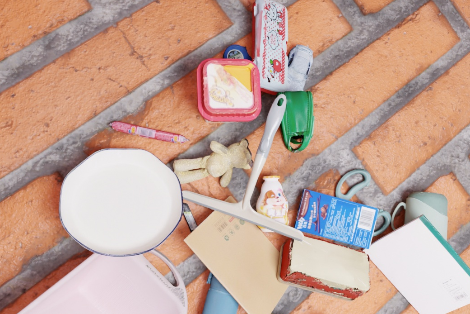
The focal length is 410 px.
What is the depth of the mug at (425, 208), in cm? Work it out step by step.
Edge pixels: (391, 217), (448, 217)
Actual size ≈ 12.0 cm
Size in pixels = 448 - 391 = 57 px
Depth = focal length · actual size / size in pixels = 410 · 12.0 / 57 = 86.3 cm
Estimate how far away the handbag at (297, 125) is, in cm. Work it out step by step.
Edge pixels: (297, 91), (297, 152)
Actual size ≈ 12.0 cm
Size in pixels = 152 - 91 = 61 px
Depth = focal length · actual size / size in pixels = 410 · 12.0 / 61 = 80.7 cm
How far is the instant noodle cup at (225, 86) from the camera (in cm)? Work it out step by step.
Edge pixels: (197, 90), (260, 90)
Actual size ≈ 12.2 cm
Size in pixels = 260 - 197 = 63 px
Depth = focal length · actual size / size in pixels = 410 · 12.2 / 63 = 79.4 cm
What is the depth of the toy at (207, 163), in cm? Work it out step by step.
Edge pixels: (172, 168), (252, 161)
Actual size ≈ 15.6 cm
Size in pixels = √((252 - 172)² + (168 - 161)²) = 80 px
Depth = focal length · actual size / size in pixels = 410 · 15.6 / 80 = 80.0 cm
